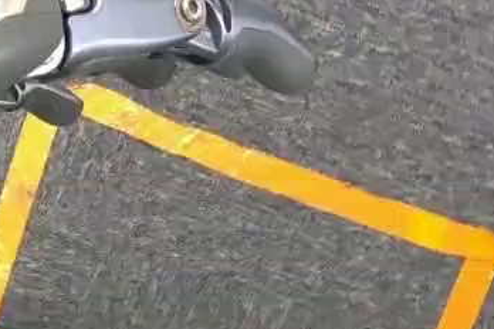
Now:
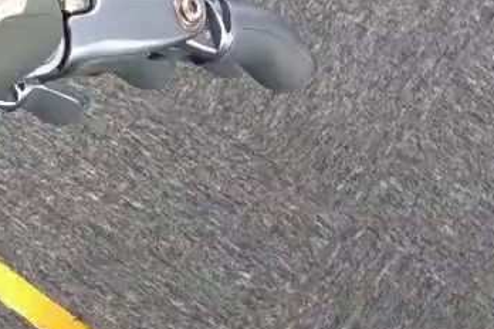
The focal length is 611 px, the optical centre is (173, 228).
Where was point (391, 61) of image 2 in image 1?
out of view
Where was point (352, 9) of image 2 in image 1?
out of view
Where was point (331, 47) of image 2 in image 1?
out of view
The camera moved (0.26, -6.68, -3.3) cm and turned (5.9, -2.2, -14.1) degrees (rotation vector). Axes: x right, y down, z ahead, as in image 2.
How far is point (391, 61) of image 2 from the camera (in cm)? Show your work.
Same point in image 1: out of view, so can't triangulate
Depth ≈ 67.2 cm
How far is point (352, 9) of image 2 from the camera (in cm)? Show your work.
Same point in image 1: out of view, so can't triangulate
Depth ≈ 66.7 cm
